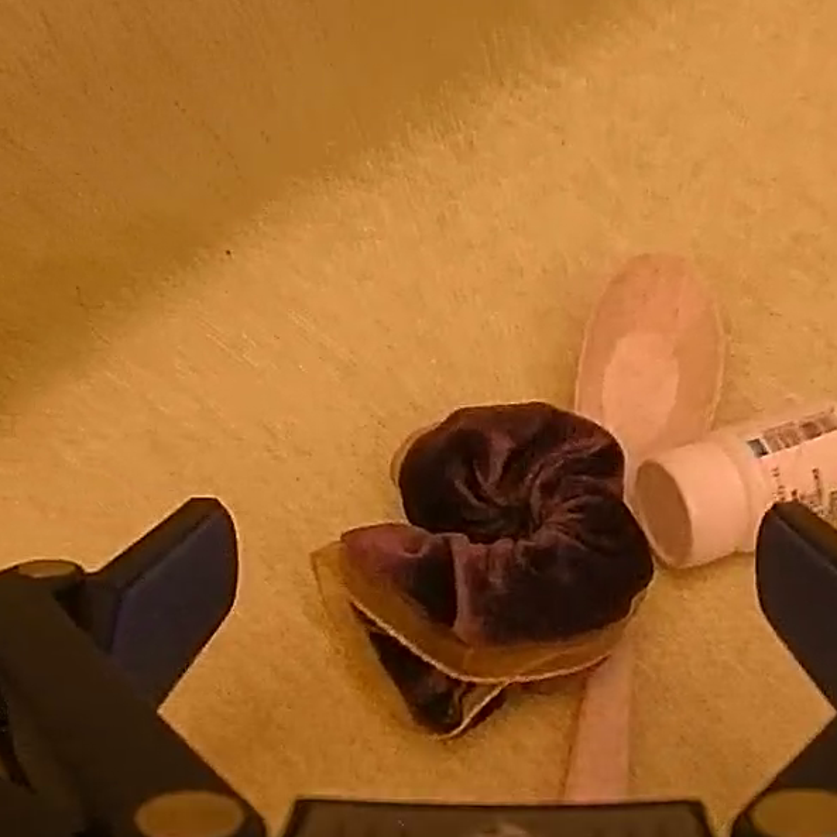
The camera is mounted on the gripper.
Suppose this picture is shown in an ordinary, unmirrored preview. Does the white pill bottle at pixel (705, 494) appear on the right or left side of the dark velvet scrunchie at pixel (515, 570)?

Right.

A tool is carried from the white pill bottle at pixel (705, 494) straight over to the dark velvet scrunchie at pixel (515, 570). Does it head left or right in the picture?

Left.

